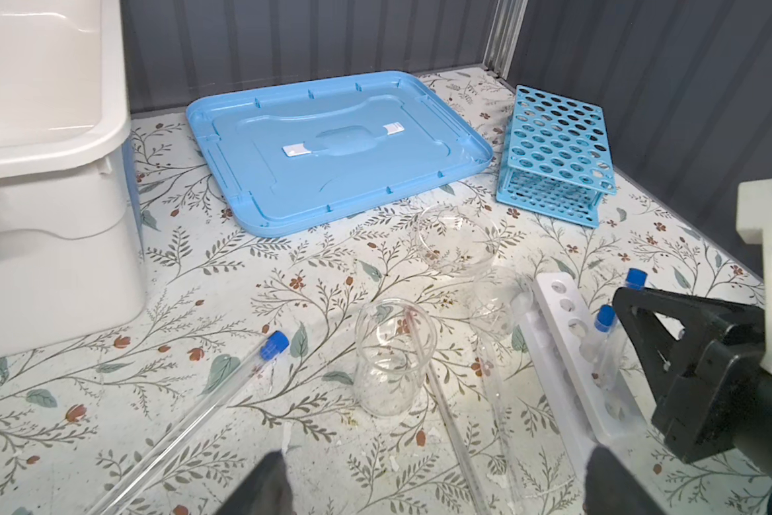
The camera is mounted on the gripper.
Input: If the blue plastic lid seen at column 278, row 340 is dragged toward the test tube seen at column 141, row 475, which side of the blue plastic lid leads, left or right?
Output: left
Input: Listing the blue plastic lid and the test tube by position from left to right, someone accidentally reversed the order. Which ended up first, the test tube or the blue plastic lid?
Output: the blue plastic lid
